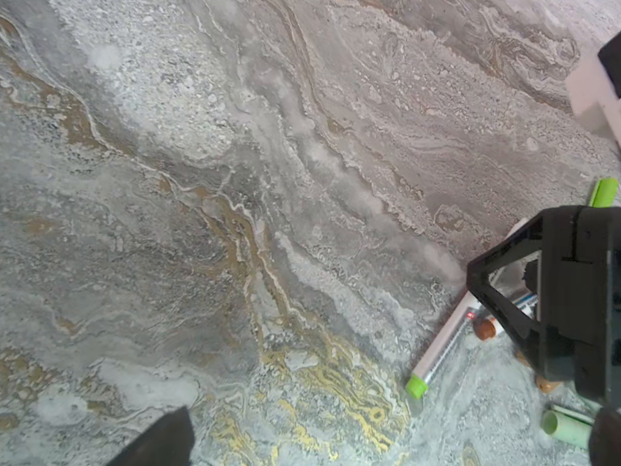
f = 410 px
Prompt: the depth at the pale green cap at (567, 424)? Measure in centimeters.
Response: 23.0

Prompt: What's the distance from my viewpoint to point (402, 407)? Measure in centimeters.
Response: 21.7

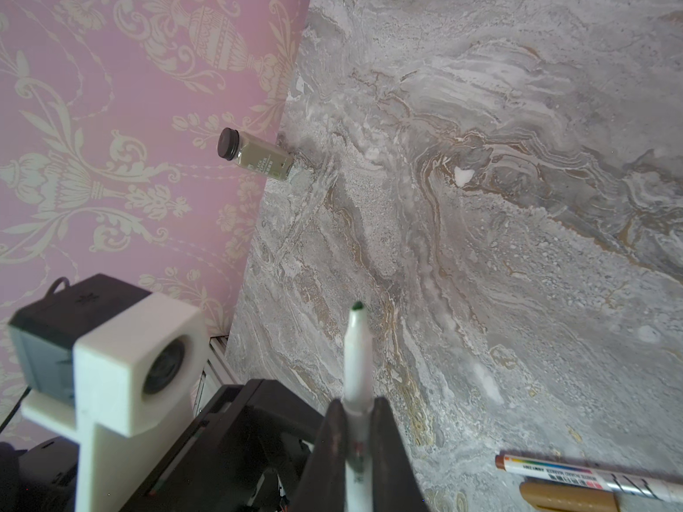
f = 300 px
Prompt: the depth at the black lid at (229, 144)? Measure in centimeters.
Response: 43.1

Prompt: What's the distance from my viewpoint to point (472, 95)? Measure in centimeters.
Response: 28.3

